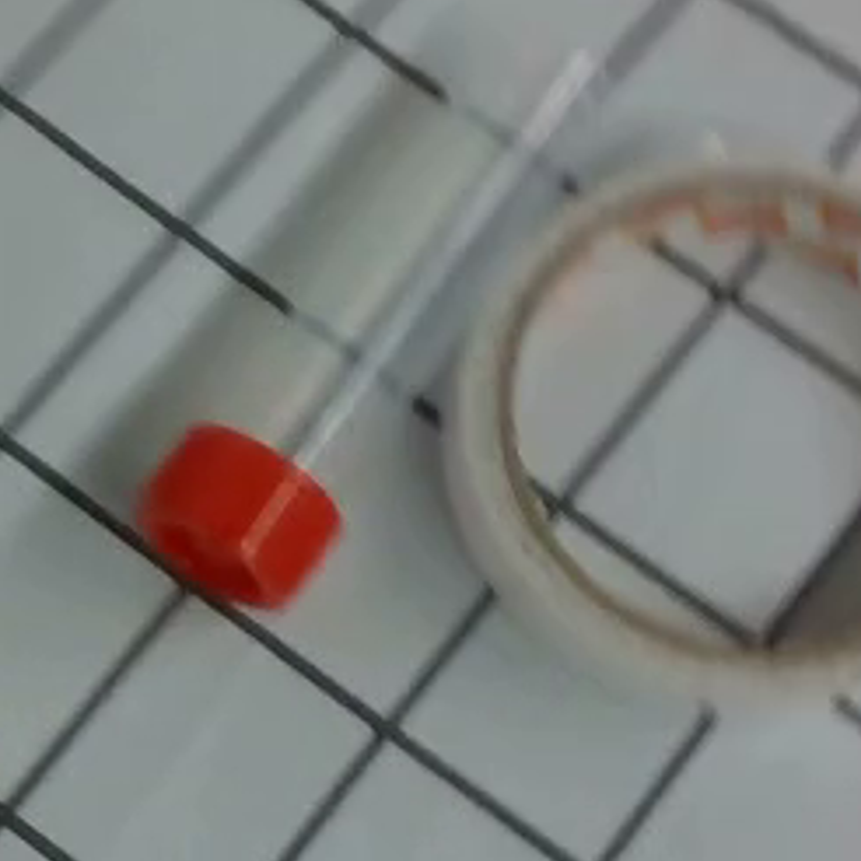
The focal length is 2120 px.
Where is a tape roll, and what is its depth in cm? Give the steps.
Pixel: (841, 229)
Edges: (745, 166), (745, 705)
Apparent span = 705 - 166 = 539 px
Actual span ≈ 9.1 cm
Distance from the camera = focal length * actual span / apparent span = 2120 * 9.1 / 539 = 35.8 cm
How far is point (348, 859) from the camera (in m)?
0.34
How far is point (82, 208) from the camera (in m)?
0.37
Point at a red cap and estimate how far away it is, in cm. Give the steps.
Pixel: (236, 516)
Edges: (157, 467), (314, 572)
Apparent span = sqrt((314 - 157)^2 + (572 - 467)^2) = 189 px
Actual span ≈ 3.0 cm
Distance from the camera = focal length * actual span / apparent span = 2120 * 3.0 / 189 = 33.7 cm
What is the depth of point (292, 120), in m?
0.38
